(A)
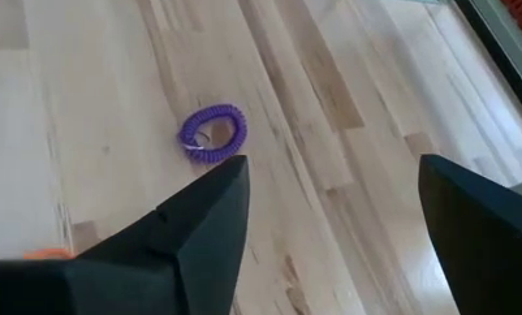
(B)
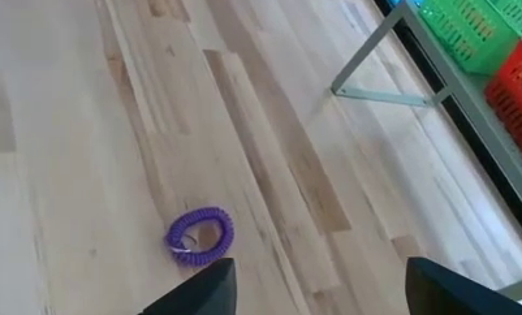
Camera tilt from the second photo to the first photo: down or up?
Down.

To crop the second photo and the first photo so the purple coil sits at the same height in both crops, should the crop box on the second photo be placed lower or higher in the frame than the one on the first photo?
Lower.

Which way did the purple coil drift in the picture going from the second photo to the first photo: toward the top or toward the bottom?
Toward the top.

